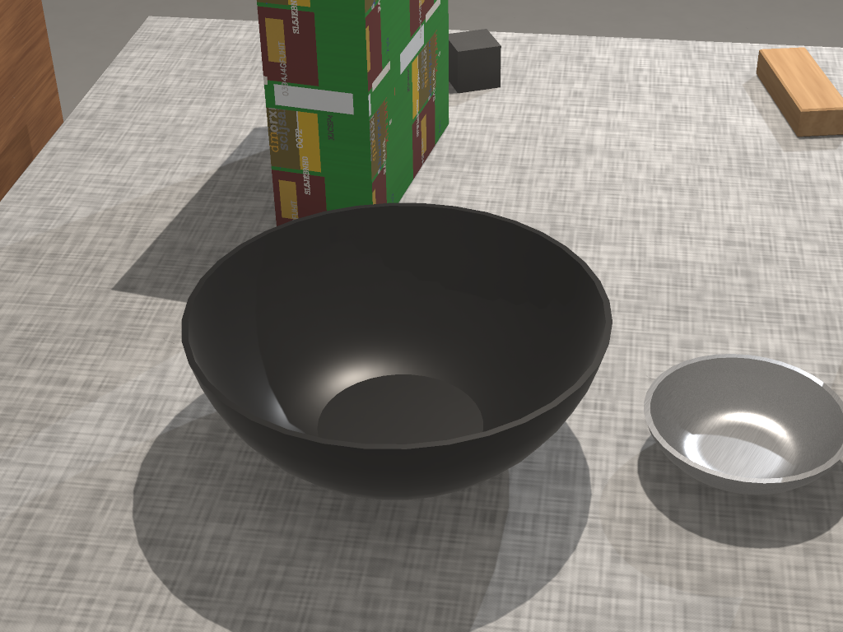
Estimate depth: the bowl near <397, 346>. ~70.2 centimetres
What depth would a depth sensor at the camera report for the block near <474, 61>? ~95.7 centimetres
quick check: the surface at <315, 111> or the surface at <747, 443> closer to cam? The surface at <747, 443>
Distance of the surface at <812, 340> from the lens? ~71.8 centimetres
As seen in the photo, which lies farther from the camera: the surface at <779, 391> or the surface at <305, 85>? The surface at <305, 85>
Work out whether the surface at <359, 176> or the surface at <252, 1> is the more distant one. The surface at <252, 1>
